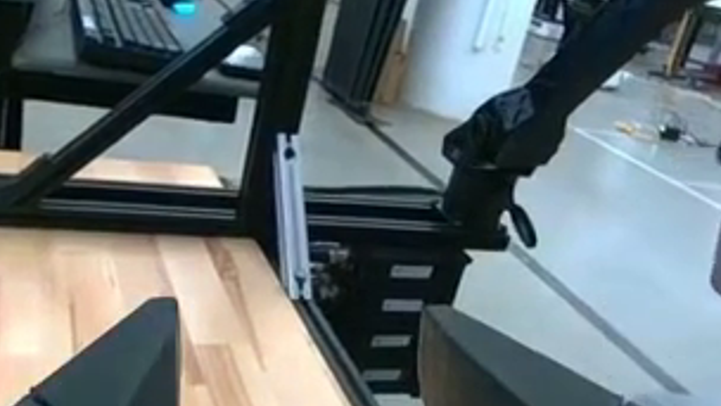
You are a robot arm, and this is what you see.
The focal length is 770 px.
**Is the spot at pixel <48, 262> or is the spot at pixel <228, 86> the farther one from the camera?**
spot at pixel <228, 86>

**Can you estimate how far the spot at pixel <48, 262> is from the spot at pixel <252, 283>, in metres? Round it. Leave out the unit.**
0.18

**How far does the spot at pixel <148, 100> lie from the point of view of this shot, in metres? Round it. Leave out the unit.**
0.68

**Pick the nearer of the spot at pixel <252, 283> and the spot at pixel <86, 359>.**
spot at pixel <86, 359>

